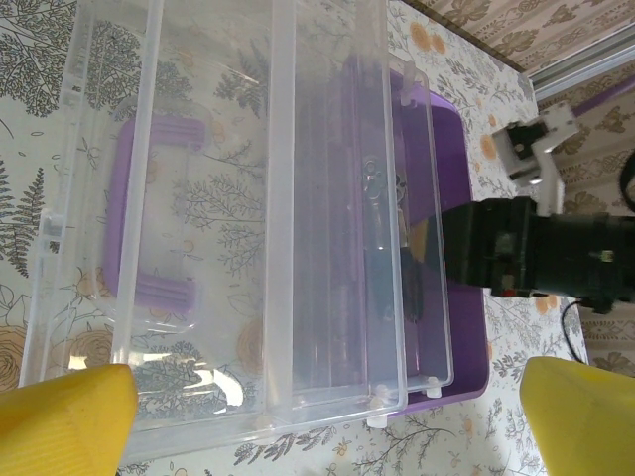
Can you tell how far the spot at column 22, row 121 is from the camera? I'd estimate 21.6cm.
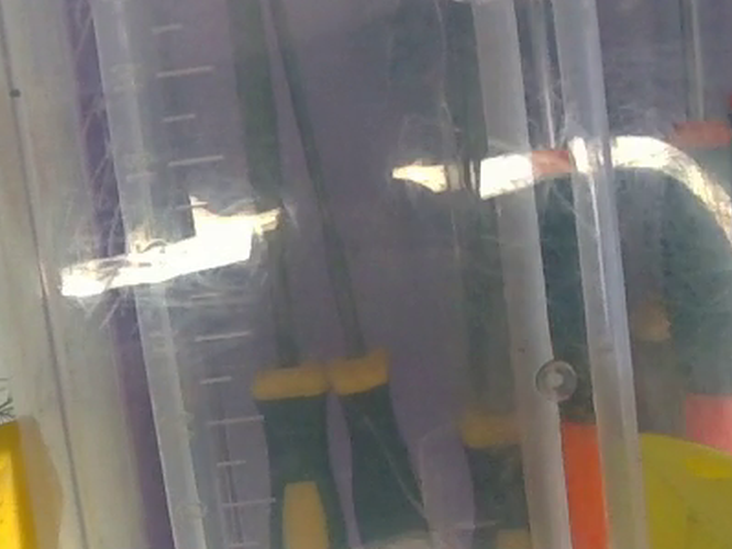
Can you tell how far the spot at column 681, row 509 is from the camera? I'd estimate 7.6cm.
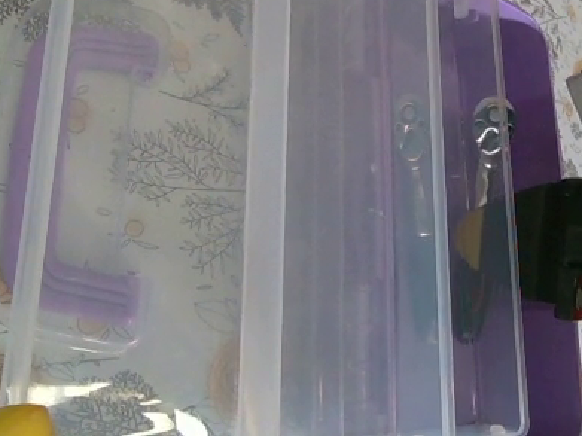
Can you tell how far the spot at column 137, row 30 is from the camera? I'd estimate 28.5cm.
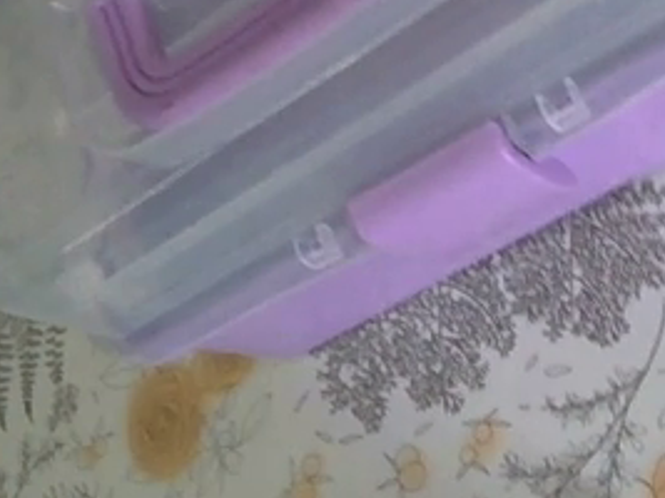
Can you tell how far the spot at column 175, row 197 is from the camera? I'd estimate 26.6cm.
